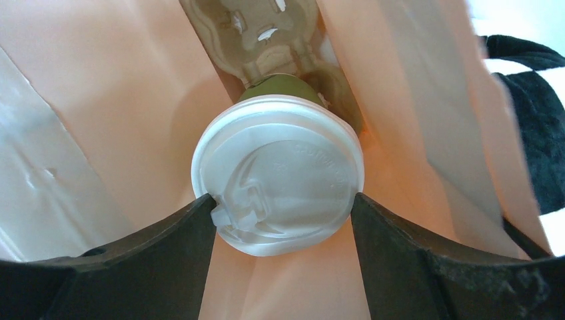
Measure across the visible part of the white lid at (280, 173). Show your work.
Actual span ≈ 8.1 cm
Opposite edges: (238, 103), (322, 241)
Span in pixels = √((322 - 238)² + (241 - 103)²) = 162 px
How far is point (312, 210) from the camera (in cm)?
14.3
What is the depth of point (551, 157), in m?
0.293
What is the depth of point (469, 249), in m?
0.078
